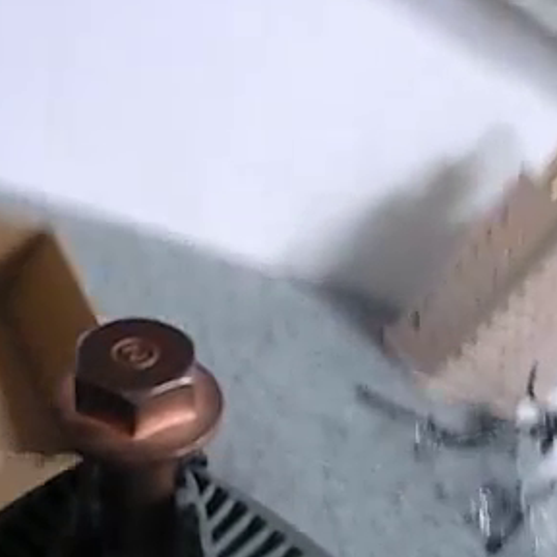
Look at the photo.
Input: need width of the bolt near (136,380)
Measure in inches.
Output: 0.6 inches
